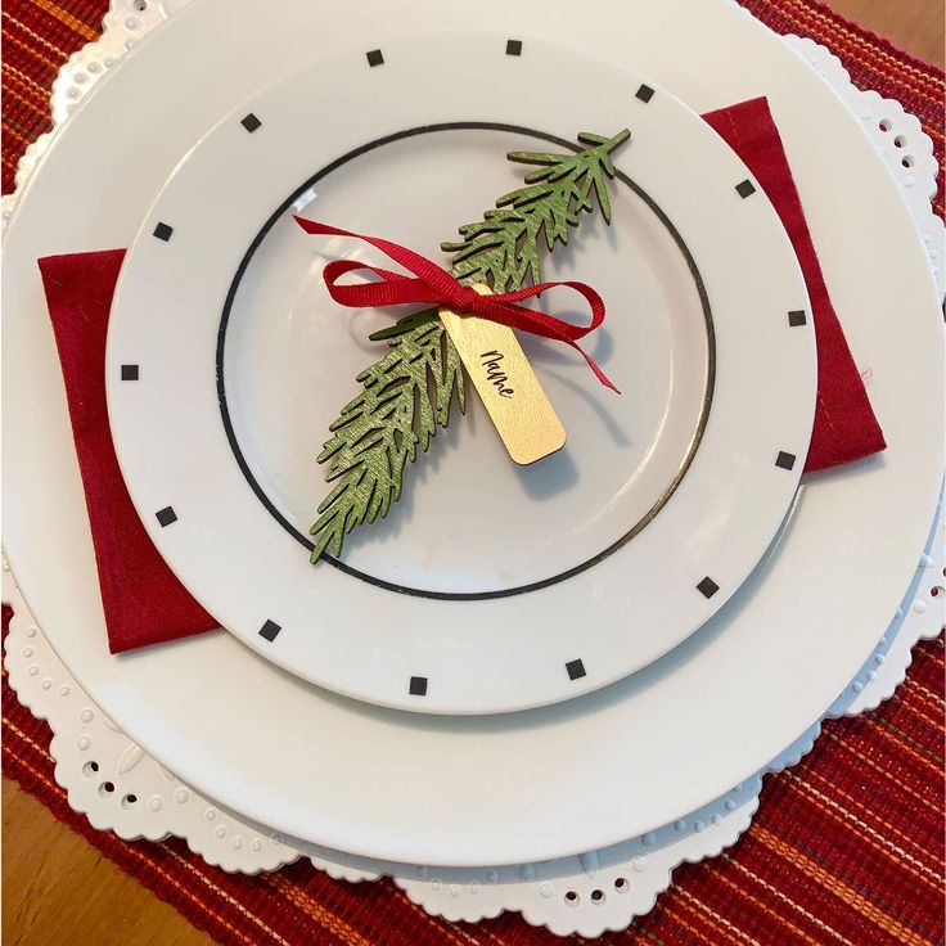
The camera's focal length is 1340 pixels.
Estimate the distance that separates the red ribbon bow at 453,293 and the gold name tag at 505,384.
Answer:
Around 3.0 centimeters
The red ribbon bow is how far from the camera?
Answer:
Around 38.7 centimeters
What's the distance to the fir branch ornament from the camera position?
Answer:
Around 39.2 centimeters
